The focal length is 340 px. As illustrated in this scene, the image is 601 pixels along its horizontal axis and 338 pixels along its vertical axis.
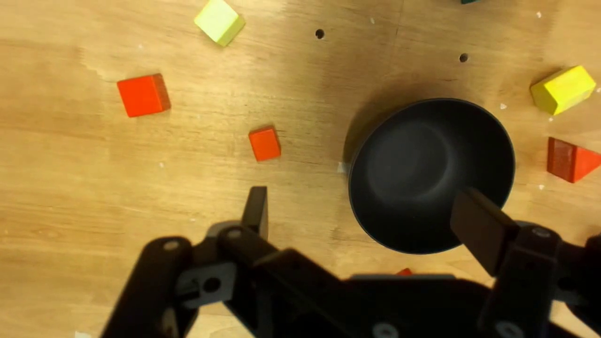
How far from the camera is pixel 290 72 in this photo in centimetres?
37.3

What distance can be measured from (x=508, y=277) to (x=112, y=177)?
0.421 metres

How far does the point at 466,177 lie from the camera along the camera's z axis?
406mm

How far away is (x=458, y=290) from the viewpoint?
91 mm

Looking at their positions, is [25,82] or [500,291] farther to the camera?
[25,82]

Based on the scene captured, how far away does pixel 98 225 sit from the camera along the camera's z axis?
16.76 inches

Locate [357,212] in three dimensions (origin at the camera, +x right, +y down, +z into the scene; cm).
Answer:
(5.8, 4.3, 36.2)

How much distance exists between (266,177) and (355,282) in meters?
0.325

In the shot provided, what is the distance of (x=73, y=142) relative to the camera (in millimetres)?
391

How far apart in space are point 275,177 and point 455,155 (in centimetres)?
21.4

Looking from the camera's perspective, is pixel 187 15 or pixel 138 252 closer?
pixel 187 15

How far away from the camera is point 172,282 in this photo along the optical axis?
0.298 ft

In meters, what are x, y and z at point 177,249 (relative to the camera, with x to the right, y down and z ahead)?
(-0.037, 0.023, 0.102)

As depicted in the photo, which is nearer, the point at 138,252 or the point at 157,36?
the point at 157,36

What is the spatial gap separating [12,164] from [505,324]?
49.9 centimetres

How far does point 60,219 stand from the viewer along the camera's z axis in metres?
0.422

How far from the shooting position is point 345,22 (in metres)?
0.359
